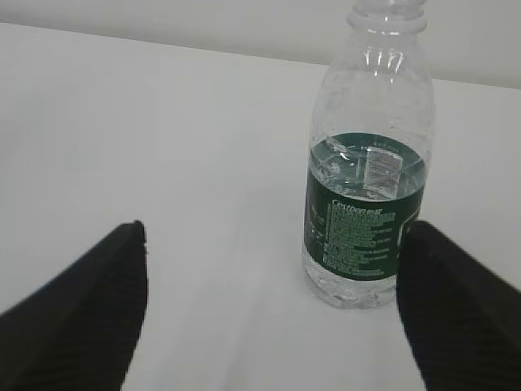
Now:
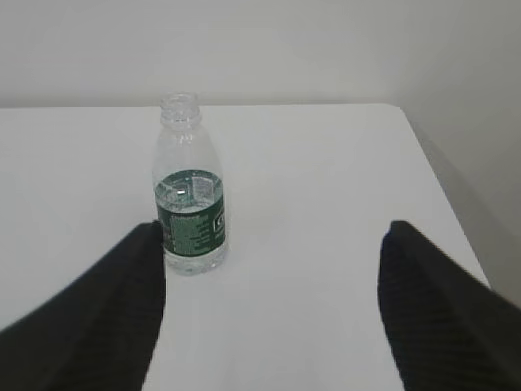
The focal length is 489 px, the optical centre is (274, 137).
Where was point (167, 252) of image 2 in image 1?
[311, 261]
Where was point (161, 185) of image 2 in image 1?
[326, 142]
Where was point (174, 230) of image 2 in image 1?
[331, 226]
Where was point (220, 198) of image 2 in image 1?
[419, 190]
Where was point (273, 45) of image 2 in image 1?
[500, 0]
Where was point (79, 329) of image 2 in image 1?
on the gripper
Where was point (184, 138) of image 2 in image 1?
[386, 60]
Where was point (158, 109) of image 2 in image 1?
[319, 72]
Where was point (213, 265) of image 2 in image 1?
[380, 301]
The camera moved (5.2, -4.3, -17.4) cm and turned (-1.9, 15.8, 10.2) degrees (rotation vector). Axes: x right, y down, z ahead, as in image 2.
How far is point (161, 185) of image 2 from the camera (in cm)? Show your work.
In image 1: (326, 142)
Lens distortion: small
Without the rotation = (326, 142) rotated by (1.9, -15.8, -10.2) degrees = (189, 128)
Disparity in y = 128 - 185 = -57 px
Pixels from centre = 128 - 137 = -9 px
Depth = (focal length × move down - pixels from centre × move ahead) / disparity = (489 × (-4.3) - (-9) × (-17.4)) / (-57) = (-2102.7 - 156.6) / (-57) = -2259.3 / (-57) = 39.6 cm
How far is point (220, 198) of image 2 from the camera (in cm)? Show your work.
In image 1: (419, 190)
Lens distortion: small
Without the rotation = (419, 190) rotated by (1.9, -15.8, -10.2) degrees = (286, 158)
Disparity in x = 286 - 220 = 66 px
Pixels from centre = 286 - 274 = 12 px
Depth = (focal length × move right - pixels from centre × move ahead) / disparity = (489 × 5.2 - 12 × (-17.4)) / 66 = (2542.8 - (-208.8)) / 66 = 2751.6 / 66 = 41.7 cm
